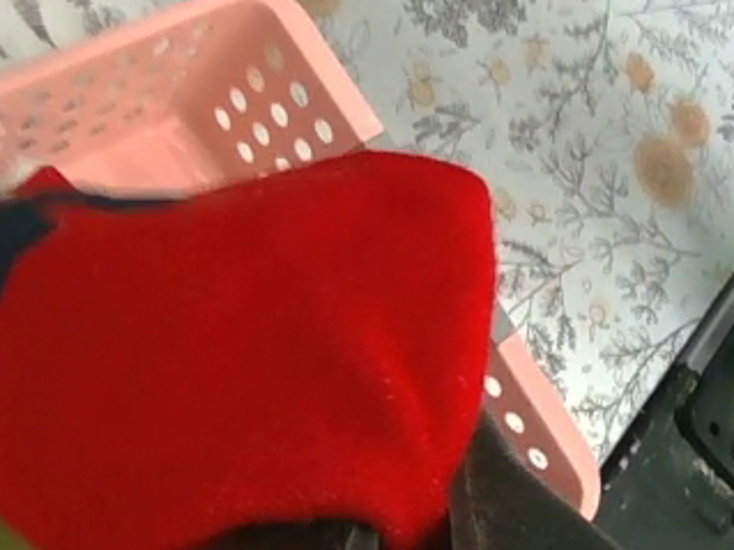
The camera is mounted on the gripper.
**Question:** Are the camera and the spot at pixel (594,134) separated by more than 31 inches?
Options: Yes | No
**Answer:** No

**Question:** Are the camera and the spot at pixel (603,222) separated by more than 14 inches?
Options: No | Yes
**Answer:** Yes

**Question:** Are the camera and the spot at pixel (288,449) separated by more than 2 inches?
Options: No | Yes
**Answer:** Yes

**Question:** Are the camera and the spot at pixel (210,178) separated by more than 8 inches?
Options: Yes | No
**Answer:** Yes

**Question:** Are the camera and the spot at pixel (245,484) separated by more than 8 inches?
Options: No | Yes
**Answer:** No

